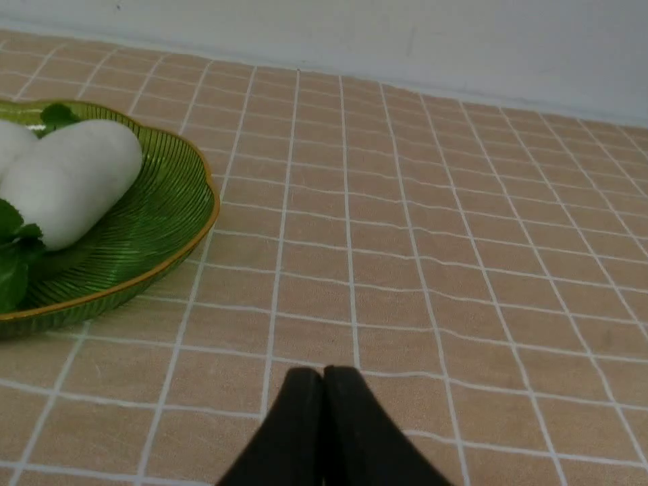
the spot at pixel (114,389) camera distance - 28.6 centimeters
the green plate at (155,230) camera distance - 39.4 centimeters
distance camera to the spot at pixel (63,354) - 29.8 centimeters
